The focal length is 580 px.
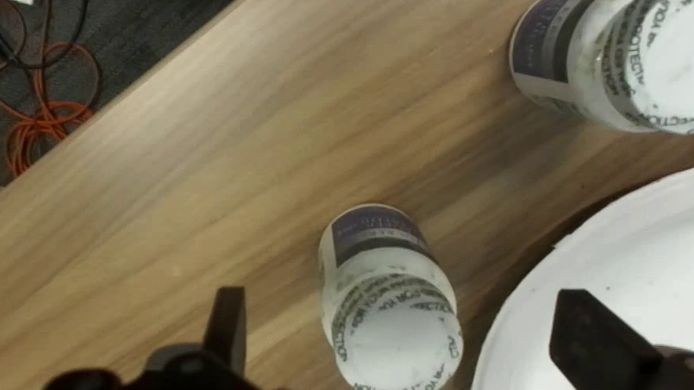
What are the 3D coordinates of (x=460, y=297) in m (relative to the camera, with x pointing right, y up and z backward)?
(0.051, -0.047, -0.265)

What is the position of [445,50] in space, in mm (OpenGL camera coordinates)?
(38, 57, -236)

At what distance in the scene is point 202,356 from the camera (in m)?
0.113

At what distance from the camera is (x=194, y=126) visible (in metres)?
0.237

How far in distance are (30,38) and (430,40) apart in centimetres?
127.2

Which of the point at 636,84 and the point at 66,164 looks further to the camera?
the point at 66,164

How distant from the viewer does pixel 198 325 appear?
0.855ft

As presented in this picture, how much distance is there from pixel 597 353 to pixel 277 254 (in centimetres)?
14.5

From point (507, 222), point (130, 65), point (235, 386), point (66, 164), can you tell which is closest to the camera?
point (235, 386)

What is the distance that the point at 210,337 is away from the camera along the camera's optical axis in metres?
0.124

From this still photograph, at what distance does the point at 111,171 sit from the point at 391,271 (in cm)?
13.2

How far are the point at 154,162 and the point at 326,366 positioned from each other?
0.124 m

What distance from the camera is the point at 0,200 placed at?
239mm

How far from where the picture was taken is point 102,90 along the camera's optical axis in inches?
50.24

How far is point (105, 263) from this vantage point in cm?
24.9

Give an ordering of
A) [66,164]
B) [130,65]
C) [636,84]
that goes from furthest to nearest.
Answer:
1. [130,65]
2. [66,164]
3. [636,84]

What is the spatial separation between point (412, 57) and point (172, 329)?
0.161 meters

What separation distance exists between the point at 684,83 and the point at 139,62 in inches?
49.73

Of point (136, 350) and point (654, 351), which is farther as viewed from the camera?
point (136, 350)

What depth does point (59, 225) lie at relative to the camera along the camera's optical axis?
0.243 meters

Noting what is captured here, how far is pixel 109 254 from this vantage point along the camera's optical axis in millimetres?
248

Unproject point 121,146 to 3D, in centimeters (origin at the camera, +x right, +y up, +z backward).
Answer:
(-9.5, 2.1, -23.6)
